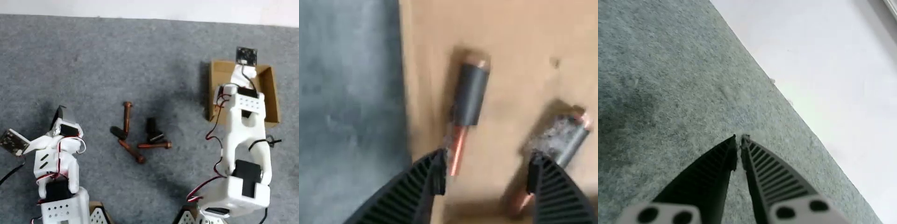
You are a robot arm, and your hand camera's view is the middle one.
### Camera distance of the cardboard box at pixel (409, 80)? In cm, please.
The depth is 14.1 cm.

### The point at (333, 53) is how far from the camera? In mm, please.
179 mm or so.

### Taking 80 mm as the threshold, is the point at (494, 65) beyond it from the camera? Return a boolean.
true

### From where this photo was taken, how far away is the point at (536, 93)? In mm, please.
About 168 mm from the camera.

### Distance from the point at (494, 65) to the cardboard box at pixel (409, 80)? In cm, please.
It comes to 5.8 cm.

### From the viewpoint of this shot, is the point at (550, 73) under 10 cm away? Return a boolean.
false

